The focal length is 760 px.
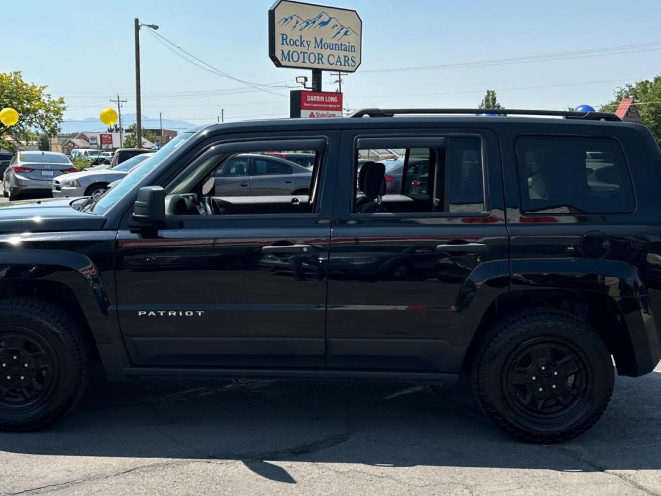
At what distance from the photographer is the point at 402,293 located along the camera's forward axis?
4.25 meters

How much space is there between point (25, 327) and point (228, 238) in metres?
1.25

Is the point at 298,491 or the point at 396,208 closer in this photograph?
the point at 298,491

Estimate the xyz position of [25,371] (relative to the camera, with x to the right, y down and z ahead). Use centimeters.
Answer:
(-175, 71, 430)

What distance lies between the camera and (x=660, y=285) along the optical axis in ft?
14.5

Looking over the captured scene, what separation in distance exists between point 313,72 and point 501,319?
2085cm

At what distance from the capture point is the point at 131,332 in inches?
169

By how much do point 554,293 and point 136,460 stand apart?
2.50 m

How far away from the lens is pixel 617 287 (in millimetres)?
4332

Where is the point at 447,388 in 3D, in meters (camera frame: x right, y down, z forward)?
(0.83, 1.00, 5.47)

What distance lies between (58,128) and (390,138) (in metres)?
60.7

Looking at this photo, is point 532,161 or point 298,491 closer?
point 298,491

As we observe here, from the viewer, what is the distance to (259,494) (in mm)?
3674

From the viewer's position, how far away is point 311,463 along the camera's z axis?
4.06m

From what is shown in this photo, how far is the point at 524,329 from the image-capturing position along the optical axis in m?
4.30

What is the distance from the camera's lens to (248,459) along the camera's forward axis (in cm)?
409

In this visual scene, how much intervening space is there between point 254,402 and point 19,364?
1509mm

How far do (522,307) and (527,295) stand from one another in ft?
0.26

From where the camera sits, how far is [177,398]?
5.03 meters

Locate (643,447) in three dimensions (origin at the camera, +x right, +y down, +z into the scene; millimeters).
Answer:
(1790, 1144, 4461)
